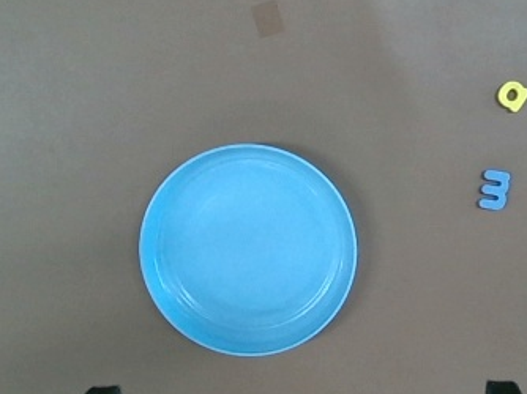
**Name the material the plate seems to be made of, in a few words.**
plastic, by the look of it

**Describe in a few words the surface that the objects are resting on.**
a plain brownish-grey surface

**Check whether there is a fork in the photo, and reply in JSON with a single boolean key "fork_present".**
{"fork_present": false}

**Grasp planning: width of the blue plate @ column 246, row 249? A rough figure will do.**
About 20 centimeters, judging by the image.

